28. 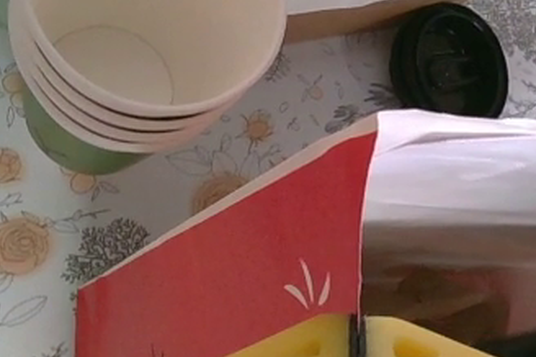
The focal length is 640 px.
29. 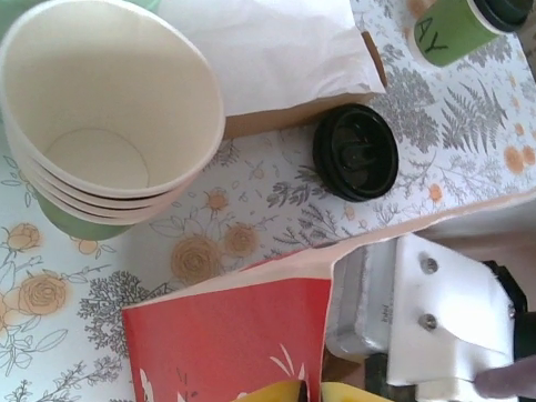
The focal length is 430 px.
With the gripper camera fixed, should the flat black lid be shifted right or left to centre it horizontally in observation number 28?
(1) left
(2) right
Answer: 1
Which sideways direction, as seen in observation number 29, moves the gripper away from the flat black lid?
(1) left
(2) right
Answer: 1
